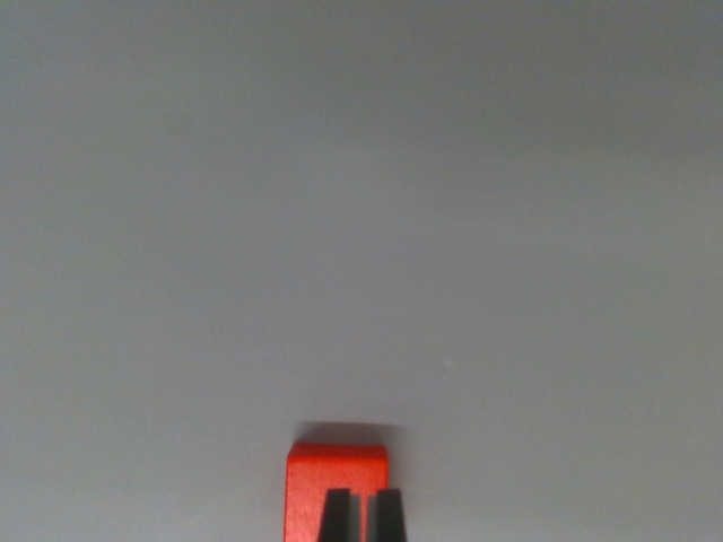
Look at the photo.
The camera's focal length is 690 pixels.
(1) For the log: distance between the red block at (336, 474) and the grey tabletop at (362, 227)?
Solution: approx. 11.1 centimeters
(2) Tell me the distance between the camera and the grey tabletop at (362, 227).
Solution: approx. 31.8 centimeters
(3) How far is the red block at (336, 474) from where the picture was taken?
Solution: approx. 30.0 centimeters
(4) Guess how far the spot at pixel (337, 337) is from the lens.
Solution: approx. 32.0 centimeters
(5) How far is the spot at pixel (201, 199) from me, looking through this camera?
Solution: approx. 31.8 centimeters
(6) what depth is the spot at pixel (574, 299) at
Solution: approx. 31.9 centimeters
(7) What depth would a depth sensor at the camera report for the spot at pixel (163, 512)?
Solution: approx. 32.2 centimeters
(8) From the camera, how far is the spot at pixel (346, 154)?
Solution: approx. 31.7 centimeters
